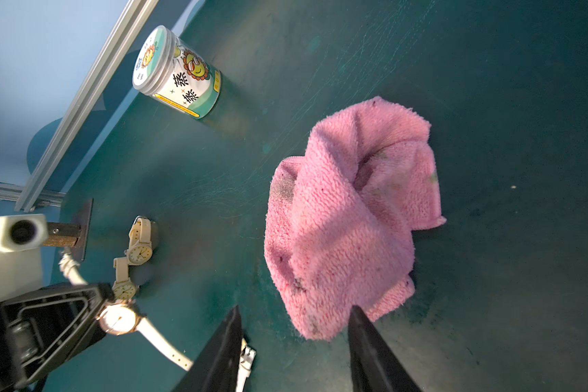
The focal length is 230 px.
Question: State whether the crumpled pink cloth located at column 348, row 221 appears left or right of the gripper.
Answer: Right

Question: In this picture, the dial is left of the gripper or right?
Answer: Left

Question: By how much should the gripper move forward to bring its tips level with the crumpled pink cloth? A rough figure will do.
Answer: Approximately 4 centimetres

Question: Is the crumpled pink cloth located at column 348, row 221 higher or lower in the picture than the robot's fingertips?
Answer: Higher

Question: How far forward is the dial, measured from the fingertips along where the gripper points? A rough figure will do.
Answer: Approximately 6 centimetres

